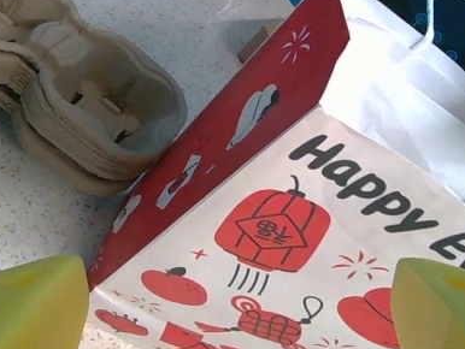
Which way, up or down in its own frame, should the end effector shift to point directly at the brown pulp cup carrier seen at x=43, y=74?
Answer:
down
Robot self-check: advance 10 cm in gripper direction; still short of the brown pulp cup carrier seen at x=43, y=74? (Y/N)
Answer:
Y
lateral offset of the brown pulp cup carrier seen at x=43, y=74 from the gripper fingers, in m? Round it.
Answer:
0.13 to the left
